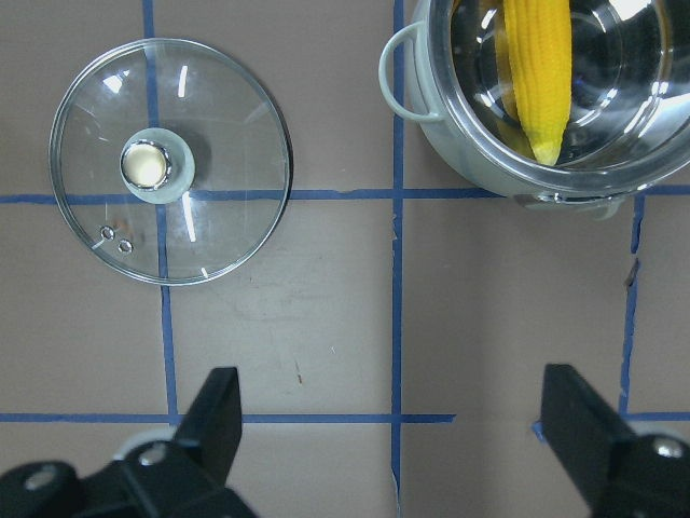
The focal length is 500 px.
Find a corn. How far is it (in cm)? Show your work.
Pixel: (537, 24)
Opposite edges: (512, 82), (569, 82)
Size in the image = 569 − 512 = 57 px
True size ≈ 4.3 cm
Depth = focal length × true size ÷ size in the image = 500 × 4.3 ÷ 57 = 37.7 cm
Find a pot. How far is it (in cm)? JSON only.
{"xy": [626, 134], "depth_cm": 42.4}
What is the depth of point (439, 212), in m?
0.507
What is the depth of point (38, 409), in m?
0.545
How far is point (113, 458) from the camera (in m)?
0.552
